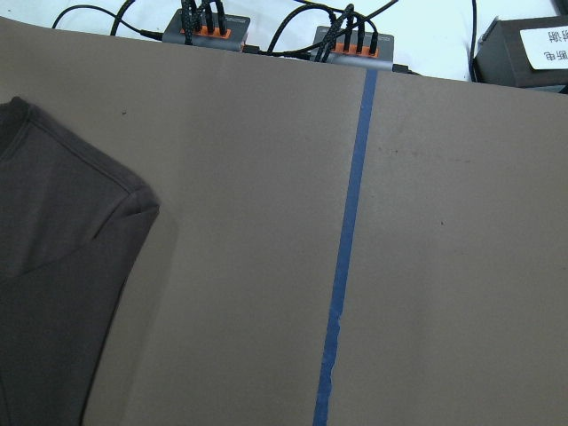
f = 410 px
### please estimate depth for the point at 554,162
I need it in millimetres.
350 millimetres

### How far would I have to move to get from the point at 13,219 to the point at 444,196 in a straight line? I need it in millimetres.
366 millimetres

### Estimate depth: the point at 13,219. I need it in millimetres.
350 millimetres

### distance camera the point at 394,101
I need it in millimetres.
370 millimetres

### Please determine how far apart the point at 394,101 and the point at 233,122 are. I need it in millimetres.
146 millimetres

### Estimate the real-world distance between the point at 6,153 and the point at 554,162. I need it in millimetres.
480 millimetres

### Give the depth of the point at 233,122 relative to the camera. I need it in millimetres.
369 millimetres

